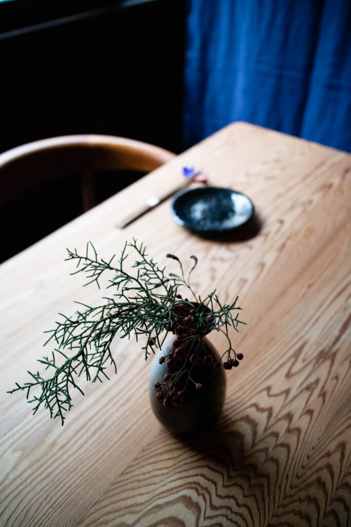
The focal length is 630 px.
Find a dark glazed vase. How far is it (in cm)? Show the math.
Location: (191, 398)
Edges: (183, 433), (204, 336)
Apparent span = √((204 - 183)² + (433 - 336)²) = 99 px
True span ≈ 10.1 cm
Depth = focal length × true span / apparent span = 630 × 10.1 / 99 = 64.3 cm
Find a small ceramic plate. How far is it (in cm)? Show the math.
Location: (212, 210)
Edges: (171, 209), (253, 210)
Apparent span = √((253 - 171)² + (210 - 209)²) = 82 px
True span ≈ 12.7 cm
Depth = focal length × true span / apparent span = 630 × 12.7 / 82 = 97.6 cm
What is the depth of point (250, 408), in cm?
70.2
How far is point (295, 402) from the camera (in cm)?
70.6
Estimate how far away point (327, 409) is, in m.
0.701
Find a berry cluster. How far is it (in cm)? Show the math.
Location: (188, 351)
Edges: (174, 404), (199, 304)
Apparent span = √((199 - 174)² + (404 - 304)²) = 103 px
True span ≈ 9.8 cm
Depth = focal length × true span / apparent span = 630 × 9.8 / 103 = 59.9 cm
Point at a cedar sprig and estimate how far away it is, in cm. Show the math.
Location: (123, 319)
Edges: (8, 392), (197, 262)
Apparent span = √((197 - 8)² + (392 - 262)²) = 229 px
True span ≈ 22.1 cm
Depth = focal length × true span / apparent span = 630 × 22.1 / 229 = 60.8 cm
